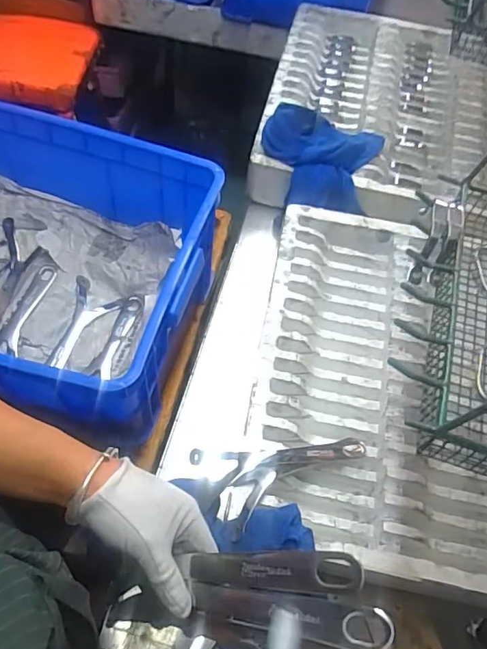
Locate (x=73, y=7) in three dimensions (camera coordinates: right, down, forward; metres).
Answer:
(-0.438, -0.775, 1.351)

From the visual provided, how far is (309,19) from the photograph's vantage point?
1.17 meters

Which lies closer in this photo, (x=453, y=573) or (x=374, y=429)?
(x=453, y=573)

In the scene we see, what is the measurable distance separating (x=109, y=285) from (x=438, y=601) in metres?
0.62

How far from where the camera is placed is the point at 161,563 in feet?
1.05

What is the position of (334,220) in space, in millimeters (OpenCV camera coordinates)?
(139, -154, 843)

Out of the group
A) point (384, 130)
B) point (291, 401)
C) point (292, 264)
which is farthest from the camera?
point (384, 130)

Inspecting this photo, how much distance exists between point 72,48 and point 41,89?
0.14m

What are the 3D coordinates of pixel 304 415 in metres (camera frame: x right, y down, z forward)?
(0.077, 0.129, 0.667)

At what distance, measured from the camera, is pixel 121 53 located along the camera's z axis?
1.60 metres

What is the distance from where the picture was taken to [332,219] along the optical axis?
843mm

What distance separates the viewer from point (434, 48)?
1.20 m

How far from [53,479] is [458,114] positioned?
1014 mm

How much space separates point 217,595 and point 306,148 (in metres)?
0.75

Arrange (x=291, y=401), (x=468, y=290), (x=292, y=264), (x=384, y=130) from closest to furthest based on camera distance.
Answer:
(x=468, y=290) → (x=291, y=401) → (x=292, y=264) → (x=384, y=130)

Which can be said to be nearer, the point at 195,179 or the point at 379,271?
the point at 195,179

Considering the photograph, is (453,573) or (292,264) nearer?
(453,573)

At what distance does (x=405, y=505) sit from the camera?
58.7cm

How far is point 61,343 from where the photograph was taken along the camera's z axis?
68.5 centimetres

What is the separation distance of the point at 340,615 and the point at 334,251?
2.019 ft

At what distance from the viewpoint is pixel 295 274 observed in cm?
77.6

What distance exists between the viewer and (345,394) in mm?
699

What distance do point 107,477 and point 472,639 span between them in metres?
0.53
